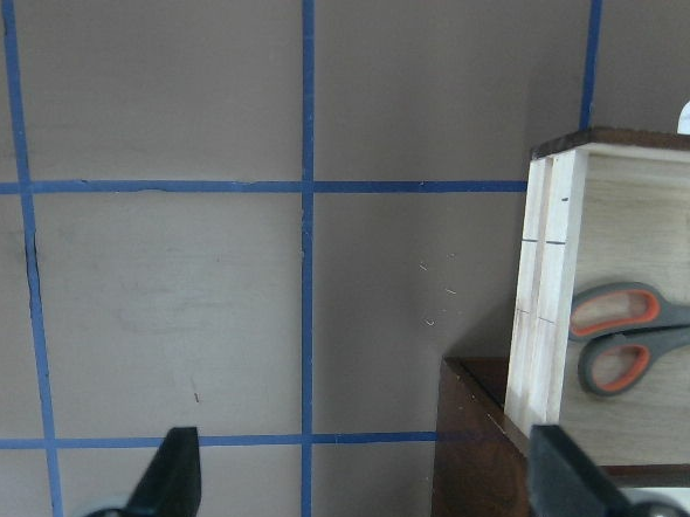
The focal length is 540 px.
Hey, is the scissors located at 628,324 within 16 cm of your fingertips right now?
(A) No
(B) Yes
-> (A) No
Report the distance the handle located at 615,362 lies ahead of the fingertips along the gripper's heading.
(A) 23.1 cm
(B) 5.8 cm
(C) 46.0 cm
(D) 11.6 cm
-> (A) 23.1 cm
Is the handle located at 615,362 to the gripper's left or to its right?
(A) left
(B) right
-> (B) right
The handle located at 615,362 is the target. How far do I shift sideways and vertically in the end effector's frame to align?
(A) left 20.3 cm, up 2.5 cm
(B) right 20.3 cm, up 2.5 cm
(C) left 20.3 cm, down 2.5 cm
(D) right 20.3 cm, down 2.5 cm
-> (D) right 20.3 cm, down 2.5 cm
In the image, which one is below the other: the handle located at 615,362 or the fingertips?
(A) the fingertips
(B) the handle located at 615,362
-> (A) the fingertips
